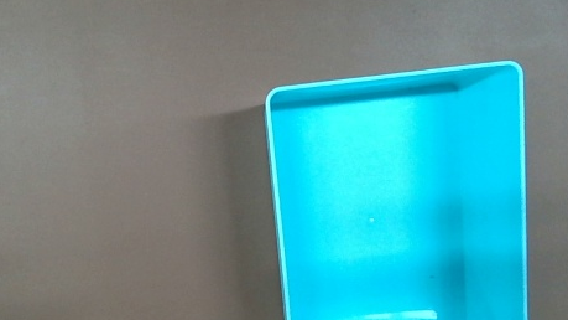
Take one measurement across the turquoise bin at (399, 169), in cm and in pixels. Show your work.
Physical size ~ 25.7 cm
Edges: (279, 245), (525, 221)
Size in pixels = sqrt((525 - 279)**2 + (245 - 221)**2) = 247 px
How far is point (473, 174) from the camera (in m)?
0.55
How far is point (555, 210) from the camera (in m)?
0.57
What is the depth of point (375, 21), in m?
0.54
